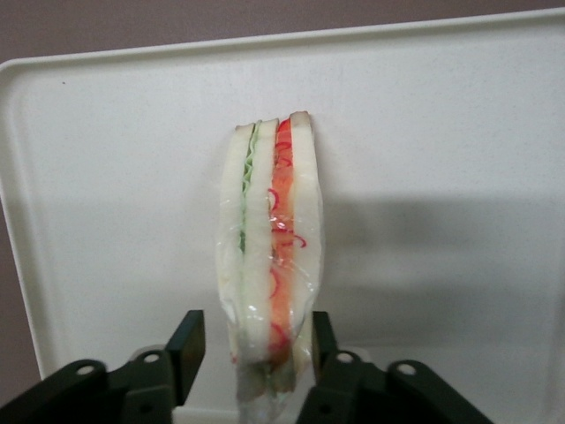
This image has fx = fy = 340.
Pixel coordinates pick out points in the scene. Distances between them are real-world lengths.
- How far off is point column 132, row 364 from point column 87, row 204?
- 0.165 meters
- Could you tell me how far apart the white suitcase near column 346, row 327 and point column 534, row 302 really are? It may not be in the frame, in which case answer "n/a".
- n/a
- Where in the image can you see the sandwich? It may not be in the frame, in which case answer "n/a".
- column 269, row 239
